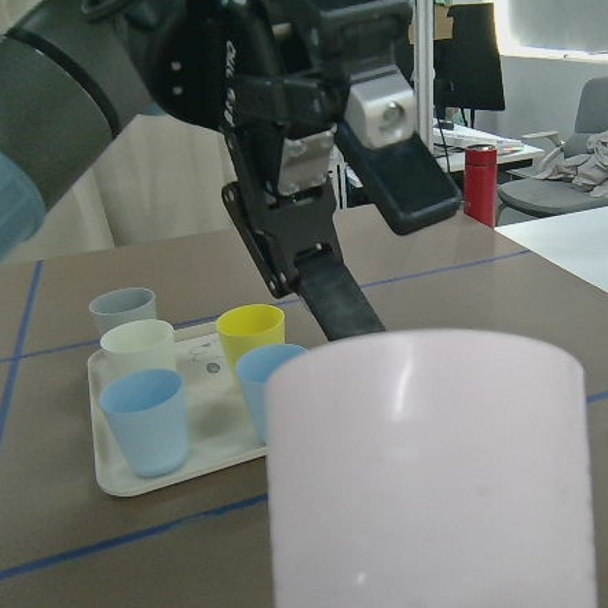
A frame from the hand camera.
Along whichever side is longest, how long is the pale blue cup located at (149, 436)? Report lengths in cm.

10.3 cm.

